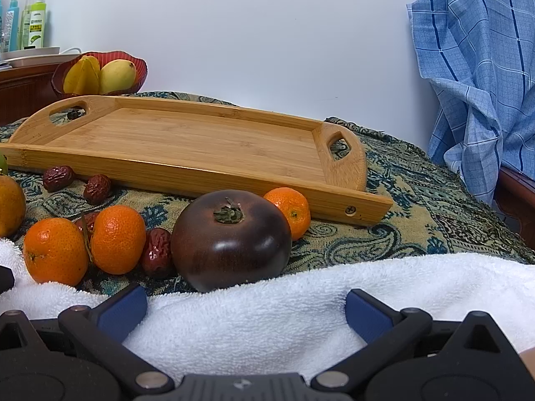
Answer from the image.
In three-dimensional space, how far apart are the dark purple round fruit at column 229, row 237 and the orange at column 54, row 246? Approximately 9.3 cm.
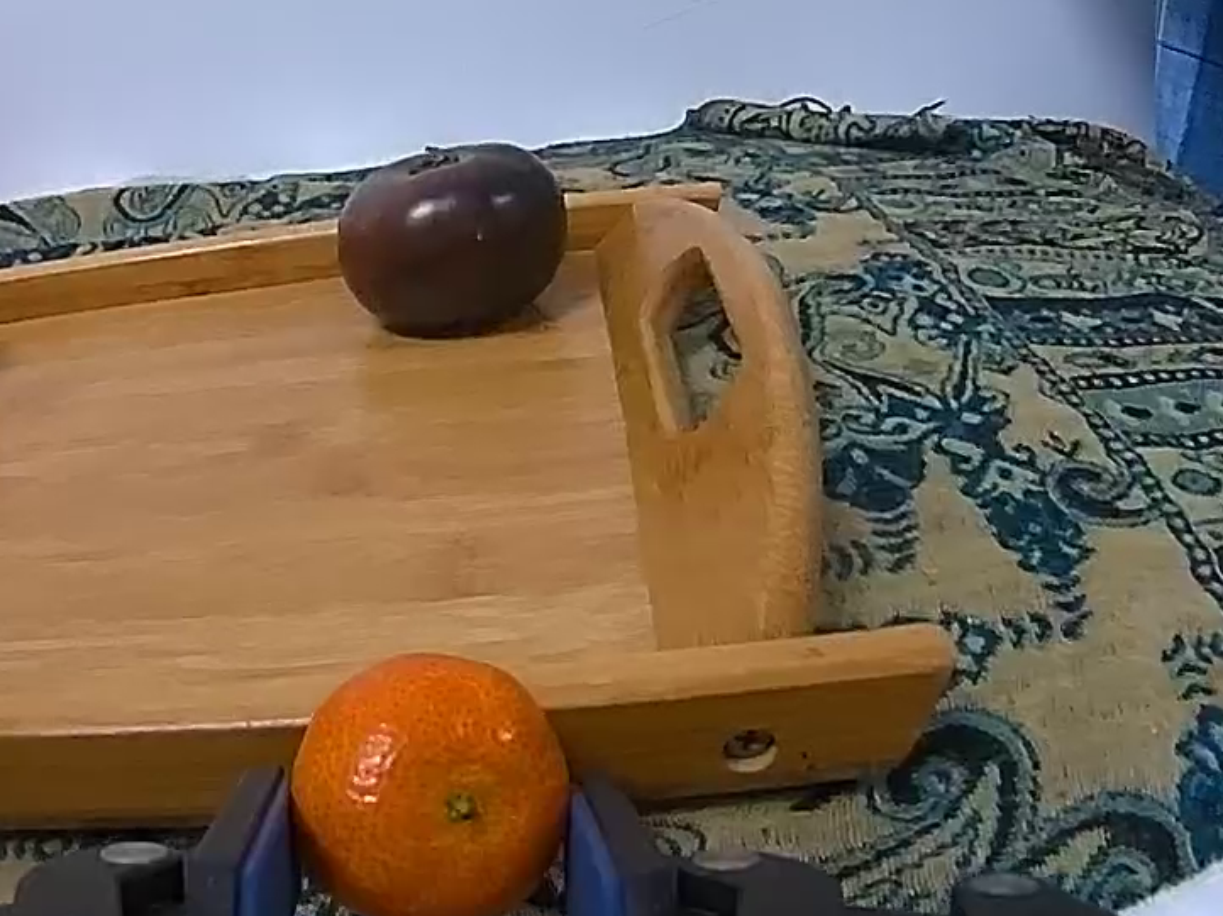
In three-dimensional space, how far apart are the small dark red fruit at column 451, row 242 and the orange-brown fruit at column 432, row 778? Approximately 23.0 cm.
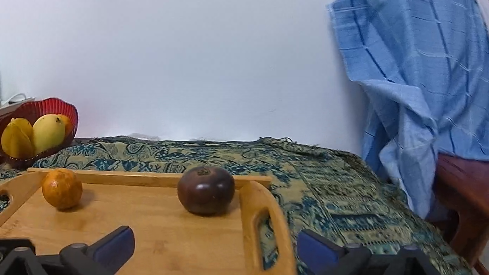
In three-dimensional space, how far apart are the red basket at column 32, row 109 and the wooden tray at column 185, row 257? Approximately 60.1 cm.
